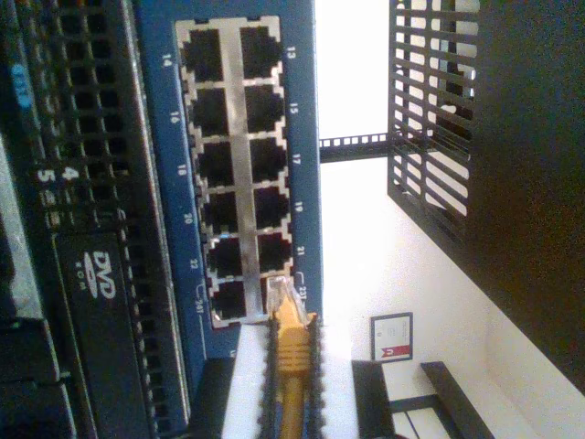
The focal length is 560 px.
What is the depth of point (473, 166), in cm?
41.3
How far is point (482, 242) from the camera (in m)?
0.41
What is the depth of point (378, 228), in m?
4.28
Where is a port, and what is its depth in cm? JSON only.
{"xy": [269, 155], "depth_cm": 15.4}
